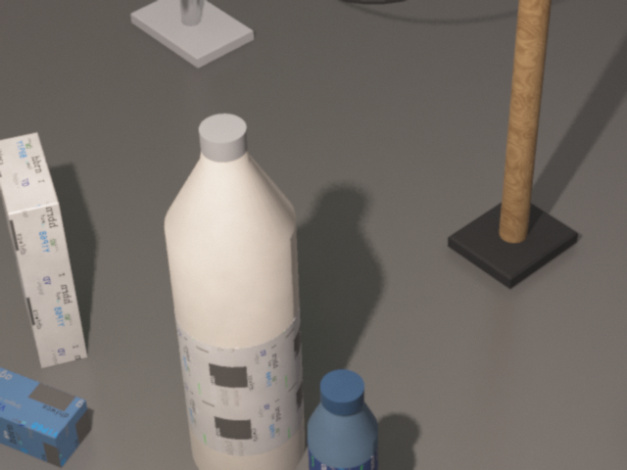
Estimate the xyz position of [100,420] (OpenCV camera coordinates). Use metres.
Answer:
(-0.169, 0.147, 1.149)

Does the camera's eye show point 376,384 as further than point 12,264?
No

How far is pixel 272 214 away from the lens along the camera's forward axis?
94.6 cm

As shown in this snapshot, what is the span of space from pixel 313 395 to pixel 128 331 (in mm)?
172

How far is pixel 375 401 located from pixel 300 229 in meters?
0.216

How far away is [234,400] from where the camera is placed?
3.369ft

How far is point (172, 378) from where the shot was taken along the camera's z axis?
118.0cm

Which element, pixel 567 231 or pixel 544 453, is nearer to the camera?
pixel 544 453

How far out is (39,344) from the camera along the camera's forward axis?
3.847 ft

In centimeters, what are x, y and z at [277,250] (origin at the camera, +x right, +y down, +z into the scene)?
(-2.3, 1.0, 94.9)

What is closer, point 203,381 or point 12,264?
point 203,381

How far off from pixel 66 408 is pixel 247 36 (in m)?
0.548

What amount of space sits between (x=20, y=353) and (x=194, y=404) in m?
0.218

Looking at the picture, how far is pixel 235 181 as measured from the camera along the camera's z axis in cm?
92.6

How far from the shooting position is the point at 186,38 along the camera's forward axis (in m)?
1.513

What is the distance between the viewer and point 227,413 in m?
1.037

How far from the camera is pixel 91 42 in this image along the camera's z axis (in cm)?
153.7

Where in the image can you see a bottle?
(343, 426)
